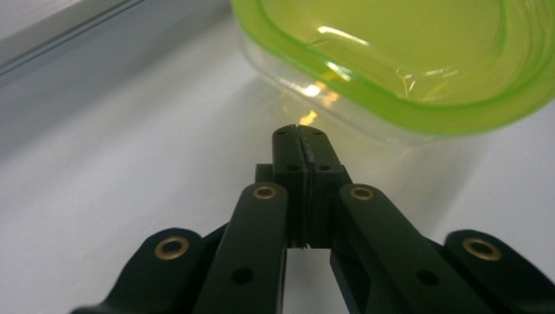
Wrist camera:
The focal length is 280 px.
pixel (166, 196) camera distance ... 12 centimetres
distance from pixel (93, 251) to pixel (166, 196) ... 3 centimetres
farther from lens, pixel (299, 236) or pixel (122, 51) ... Pixel (122, 51)
pixel (53, 102) depth estimate ... 13 centimetres
pixel (249, 24) or pixel (93, 251) in front ... Pixel (93, 251)
